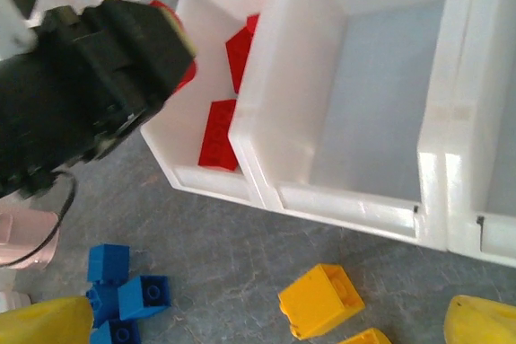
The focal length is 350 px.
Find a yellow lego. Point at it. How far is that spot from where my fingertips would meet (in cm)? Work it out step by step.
Where the fingertips would meet: at (269, 313), depth ~ 9.3 cm
Yellow lego: at (321, 300), depth ~ 21.6 cm
Forward = object depth - fingertip depth = 21.6 - 9.3 = 12.3 cm
Right of the fingertips ~ 3.3 cm
Down from the fingertips ~ 3.8 cm
Total distance = sqrt(forward**2 + right**2 + down**2) = sqrt(12.3**2 + 3.3**2 + 3.8**2) = 13.3 cm
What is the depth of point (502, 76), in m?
0.185
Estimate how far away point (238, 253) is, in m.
0.307
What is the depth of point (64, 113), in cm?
17.0
